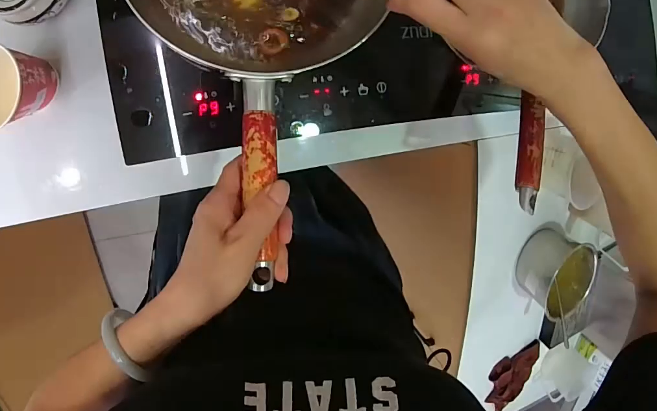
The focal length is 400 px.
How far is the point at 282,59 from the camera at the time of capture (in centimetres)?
33.6

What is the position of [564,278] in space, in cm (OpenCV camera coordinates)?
(42.6, 12.4, 60.6)

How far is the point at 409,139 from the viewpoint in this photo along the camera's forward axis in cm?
51.7

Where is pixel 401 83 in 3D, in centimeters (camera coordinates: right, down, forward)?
(7.9, -12.2, 39.2)

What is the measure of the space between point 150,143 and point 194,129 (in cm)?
4.3

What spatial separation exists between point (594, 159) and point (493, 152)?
331mm

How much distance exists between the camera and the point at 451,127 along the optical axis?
51.9 cm

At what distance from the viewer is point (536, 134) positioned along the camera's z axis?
0.337 metres

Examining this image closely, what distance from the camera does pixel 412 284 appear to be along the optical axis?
2.789 feet

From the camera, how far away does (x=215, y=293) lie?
25.6cm

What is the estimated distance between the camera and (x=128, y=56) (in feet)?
1.025

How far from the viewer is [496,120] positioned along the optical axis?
53.5cm

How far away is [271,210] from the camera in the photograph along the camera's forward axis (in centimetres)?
27.1

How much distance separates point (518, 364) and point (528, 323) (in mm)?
99

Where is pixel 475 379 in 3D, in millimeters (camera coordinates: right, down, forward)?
(309, 336, 703)
